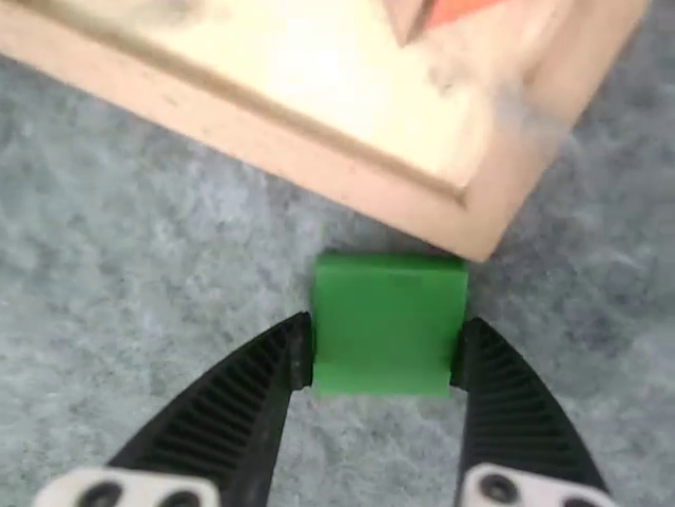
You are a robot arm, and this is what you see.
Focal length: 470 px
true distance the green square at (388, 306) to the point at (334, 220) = 2.4 cm.
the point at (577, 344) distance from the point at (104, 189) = 12.3 cm.
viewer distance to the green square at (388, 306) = 11.3 cm.
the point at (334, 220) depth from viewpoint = 11.3 cm.
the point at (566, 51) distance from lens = 9.1 cm.
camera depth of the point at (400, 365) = 12.0 cm.
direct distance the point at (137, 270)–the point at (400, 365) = 7.0 cm.
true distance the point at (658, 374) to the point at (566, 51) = 9.1 cm.
